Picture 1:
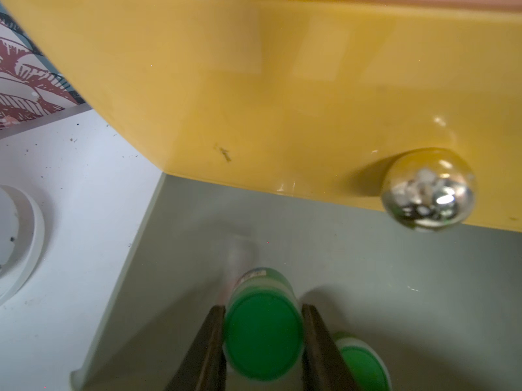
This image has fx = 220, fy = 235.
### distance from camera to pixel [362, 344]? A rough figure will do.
0.12 m

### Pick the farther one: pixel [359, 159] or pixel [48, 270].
pixel [48, 270]

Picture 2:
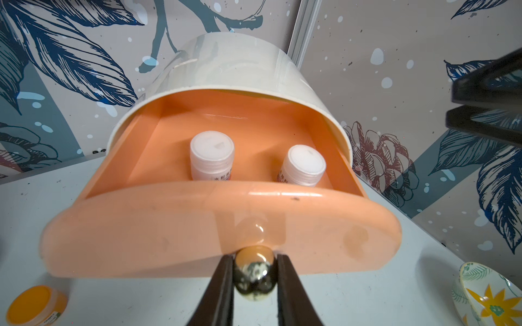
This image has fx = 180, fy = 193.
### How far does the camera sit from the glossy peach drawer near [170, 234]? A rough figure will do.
0.08 m

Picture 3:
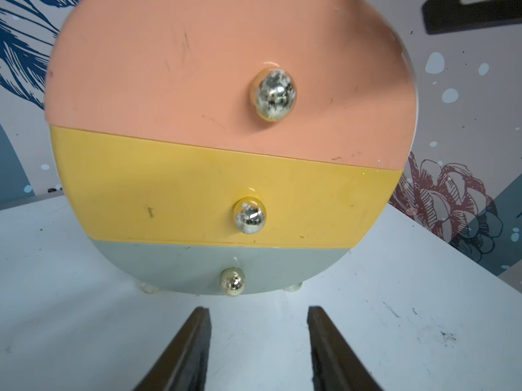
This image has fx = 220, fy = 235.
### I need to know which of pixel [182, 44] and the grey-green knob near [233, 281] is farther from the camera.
the grey-green knob near [233, 281]

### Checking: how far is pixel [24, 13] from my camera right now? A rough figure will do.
0.24 m

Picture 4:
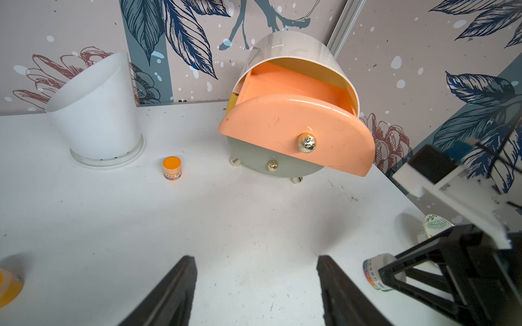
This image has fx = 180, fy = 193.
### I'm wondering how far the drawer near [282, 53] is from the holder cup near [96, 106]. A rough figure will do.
0.28 m

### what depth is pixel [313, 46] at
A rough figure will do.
0.31 m

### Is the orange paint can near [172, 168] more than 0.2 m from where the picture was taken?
yes

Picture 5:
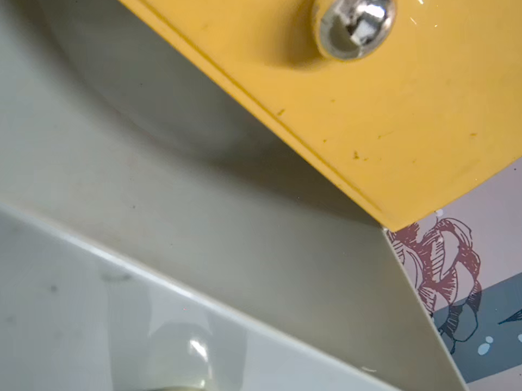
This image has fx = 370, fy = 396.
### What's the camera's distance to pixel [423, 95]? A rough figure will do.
0.15 m

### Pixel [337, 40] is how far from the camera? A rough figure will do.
0.11 m

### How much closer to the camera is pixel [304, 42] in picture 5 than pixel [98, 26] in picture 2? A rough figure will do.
0.18 m

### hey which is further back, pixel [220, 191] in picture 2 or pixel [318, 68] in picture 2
pixel [318, 68] in picture 2

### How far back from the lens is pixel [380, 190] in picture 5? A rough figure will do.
0.18 m

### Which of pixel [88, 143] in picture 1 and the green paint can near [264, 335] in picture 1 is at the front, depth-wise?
the green paint can near [264, 335] in picture 1

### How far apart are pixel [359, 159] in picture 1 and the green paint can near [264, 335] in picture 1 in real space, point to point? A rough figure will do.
0.07 m

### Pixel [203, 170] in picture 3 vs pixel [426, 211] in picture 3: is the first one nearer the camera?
yes

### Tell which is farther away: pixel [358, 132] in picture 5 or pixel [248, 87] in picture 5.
pixel [358, 132] in picture 5

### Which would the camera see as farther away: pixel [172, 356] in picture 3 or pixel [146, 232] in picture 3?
pixel [146, 232] in picture 3

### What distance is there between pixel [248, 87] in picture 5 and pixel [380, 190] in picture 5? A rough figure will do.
0.08 m

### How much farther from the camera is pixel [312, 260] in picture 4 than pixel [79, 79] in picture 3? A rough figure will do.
0.25 m

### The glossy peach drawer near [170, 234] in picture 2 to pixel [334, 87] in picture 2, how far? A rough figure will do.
0.57 m

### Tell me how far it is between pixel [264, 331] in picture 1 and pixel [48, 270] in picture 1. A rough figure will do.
0.23 m

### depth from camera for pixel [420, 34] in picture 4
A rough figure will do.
0.50 m

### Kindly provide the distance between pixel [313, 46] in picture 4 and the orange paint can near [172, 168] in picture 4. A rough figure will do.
0.33 m

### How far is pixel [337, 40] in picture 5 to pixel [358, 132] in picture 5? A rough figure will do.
0.05 m

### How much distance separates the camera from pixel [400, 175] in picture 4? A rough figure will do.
0.19 m

